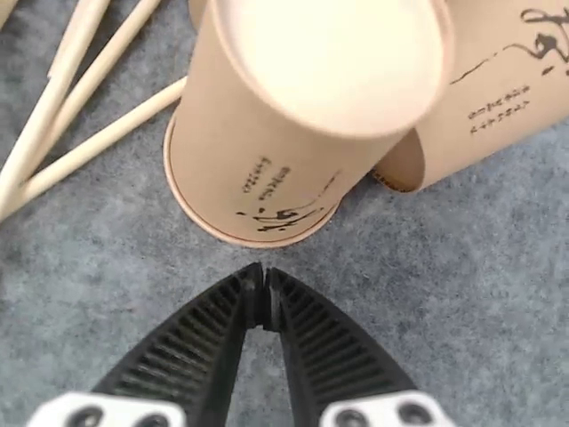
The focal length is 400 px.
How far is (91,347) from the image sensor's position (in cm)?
13.3

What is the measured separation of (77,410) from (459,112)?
12.6 centimetres

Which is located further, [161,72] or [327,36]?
[161,72]

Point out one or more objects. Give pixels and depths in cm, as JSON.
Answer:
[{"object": "upside-down cup", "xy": [293, 133], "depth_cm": 8.3}]

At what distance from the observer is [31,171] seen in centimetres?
13.9

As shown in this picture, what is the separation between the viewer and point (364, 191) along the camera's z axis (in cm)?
17.2

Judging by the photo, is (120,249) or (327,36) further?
(120,249)

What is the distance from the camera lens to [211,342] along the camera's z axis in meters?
0.094

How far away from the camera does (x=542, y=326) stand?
182mm

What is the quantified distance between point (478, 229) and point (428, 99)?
0.376 ft

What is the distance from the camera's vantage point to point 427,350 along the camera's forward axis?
165 mm

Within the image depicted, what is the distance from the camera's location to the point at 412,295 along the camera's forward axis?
168 mm

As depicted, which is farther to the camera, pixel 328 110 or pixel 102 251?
pixel 102 251

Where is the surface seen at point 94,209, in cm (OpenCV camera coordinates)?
(-7.0, -0.2, 14.2)

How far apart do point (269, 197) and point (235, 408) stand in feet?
0.258

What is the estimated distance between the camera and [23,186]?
0.136 m

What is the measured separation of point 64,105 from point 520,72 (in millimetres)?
156

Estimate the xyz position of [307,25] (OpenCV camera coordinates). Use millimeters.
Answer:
(3, -39, 83)
